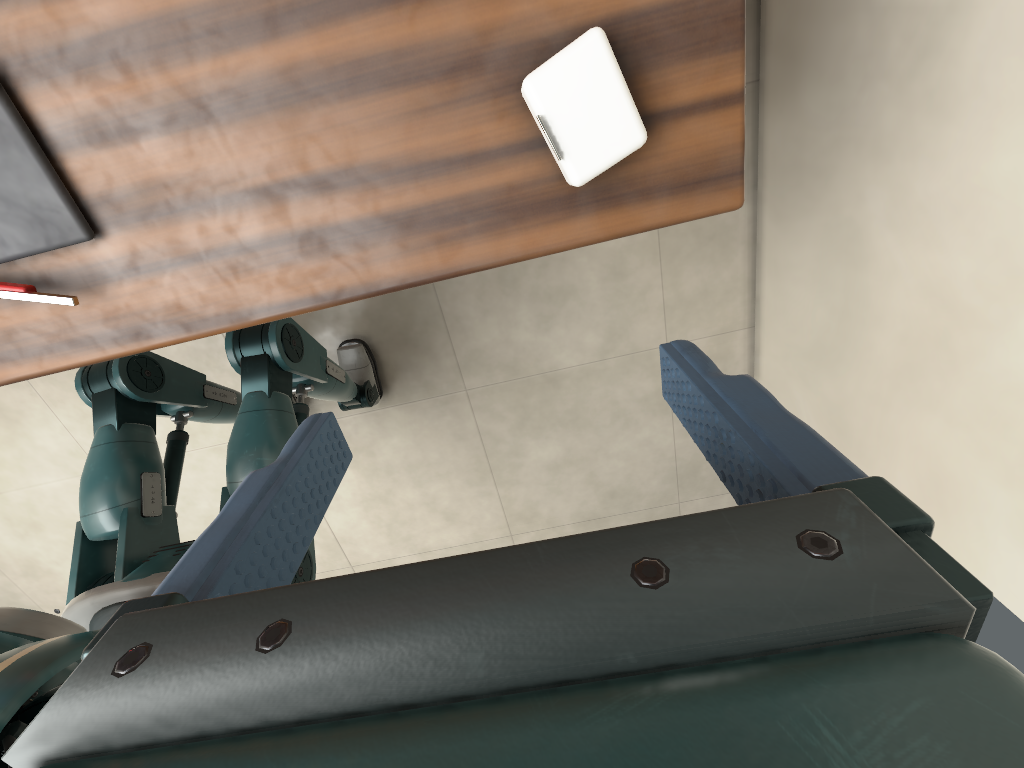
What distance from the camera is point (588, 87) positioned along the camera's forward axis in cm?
33.5

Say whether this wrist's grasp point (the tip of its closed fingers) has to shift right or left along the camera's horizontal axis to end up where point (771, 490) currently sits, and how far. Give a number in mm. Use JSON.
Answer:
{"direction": "right", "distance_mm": 54}

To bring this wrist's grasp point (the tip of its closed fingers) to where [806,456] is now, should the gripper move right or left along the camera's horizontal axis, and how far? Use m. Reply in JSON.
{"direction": "right", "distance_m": 0.061}

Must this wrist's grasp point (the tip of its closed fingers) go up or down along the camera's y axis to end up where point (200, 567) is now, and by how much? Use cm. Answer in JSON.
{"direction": "down", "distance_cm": 3.2}

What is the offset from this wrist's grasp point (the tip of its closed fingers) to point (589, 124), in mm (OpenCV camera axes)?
(65, -208, 193)

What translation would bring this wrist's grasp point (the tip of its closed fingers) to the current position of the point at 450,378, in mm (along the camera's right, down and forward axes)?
(-176, -23, 1153)

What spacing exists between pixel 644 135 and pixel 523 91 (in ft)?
0.330

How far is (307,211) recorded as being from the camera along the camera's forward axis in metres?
0.399

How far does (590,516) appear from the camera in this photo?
156.1cm

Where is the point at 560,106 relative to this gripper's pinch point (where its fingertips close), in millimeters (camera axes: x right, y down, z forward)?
(42, -219, 187)

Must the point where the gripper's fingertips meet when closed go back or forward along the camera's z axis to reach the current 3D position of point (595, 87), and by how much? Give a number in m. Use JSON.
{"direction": "forward", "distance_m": 0.182}

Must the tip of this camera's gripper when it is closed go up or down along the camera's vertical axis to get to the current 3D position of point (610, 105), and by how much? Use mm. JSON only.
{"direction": "up", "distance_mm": 220}

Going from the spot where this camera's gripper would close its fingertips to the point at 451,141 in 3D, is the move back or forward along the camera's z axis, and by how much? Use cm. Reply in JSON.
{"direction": "forward", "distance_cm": 22.6}

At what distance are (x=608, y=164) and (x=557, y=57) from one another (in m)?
0.084

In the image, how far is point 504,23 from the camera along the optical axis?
0.344 meters

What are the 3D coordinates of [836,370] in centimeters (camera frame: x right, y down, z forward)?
(69.7, -2.9, 95.5)

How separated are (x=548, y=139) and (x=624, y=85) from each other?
6.8 cm

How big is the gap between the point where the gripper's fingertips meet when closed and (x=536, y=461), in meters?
1.322

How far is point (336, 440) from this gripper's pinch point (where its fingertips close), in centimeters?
5.6

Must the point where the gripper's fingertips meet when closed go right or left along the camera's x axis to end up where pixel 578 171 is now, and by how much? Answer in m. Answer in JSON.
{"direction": "right", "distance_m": 0.059}
